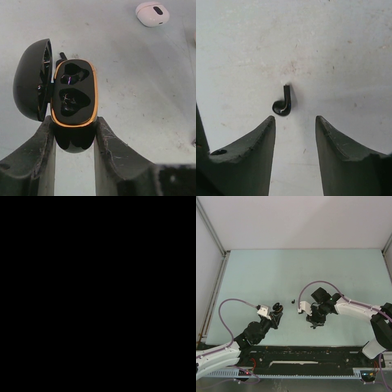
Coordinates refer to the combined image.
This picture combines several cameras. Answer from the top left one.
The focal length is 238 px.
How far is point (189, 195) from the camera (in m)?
0.032
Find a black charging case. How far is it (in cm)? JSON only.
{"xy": [73, 93], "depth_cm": 11.8}
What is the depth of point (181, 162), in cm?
26.4
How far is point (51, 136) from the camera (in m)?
0.113
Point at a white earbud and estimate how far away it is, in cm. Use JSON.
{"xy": [153, 13], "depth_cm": 37.1}
